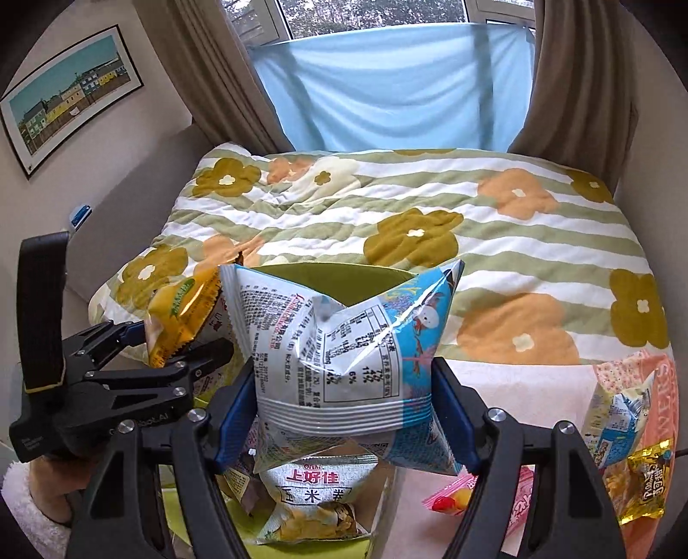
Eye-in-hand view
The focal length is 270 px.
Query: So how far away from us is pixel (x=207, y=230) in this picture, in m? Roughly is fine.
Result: 0.84
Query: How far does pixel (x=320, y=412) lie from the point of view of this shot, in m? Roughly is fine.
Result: 0.08
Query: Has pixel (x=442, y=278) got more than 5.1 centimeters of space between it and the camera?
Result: yes
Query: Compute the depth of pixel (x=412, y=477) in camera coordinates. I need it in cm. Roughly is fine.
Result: 23
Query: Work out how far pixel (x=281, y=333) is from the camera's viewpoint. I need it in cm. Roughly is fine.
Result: 10
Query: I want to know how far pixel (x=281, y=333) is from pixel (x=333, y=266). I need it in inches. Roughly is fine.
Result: 7
